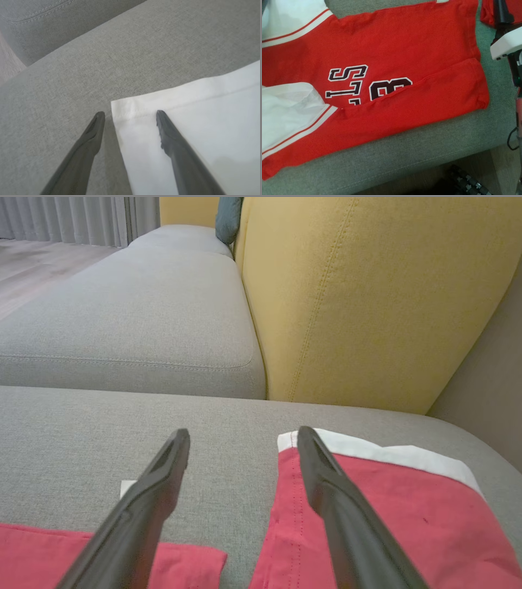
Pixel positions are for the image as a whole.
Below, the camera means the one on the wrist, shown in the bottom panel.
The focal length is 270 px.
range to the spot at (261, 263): 76 centimeters
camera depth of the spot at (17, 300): 146 centimeters
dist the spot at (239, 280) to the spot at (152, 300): 45 centimeters
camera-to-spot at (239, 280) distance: 100 centimeters
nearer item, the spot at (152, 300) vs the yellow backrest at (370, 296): The yellow backrest at (370, 296)
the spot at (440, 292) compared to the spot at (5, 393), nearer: The spot at (5, 393)
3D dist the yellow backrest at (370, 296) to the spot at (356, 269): 4 centimeters
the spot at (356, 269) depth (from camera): 37 centimeters
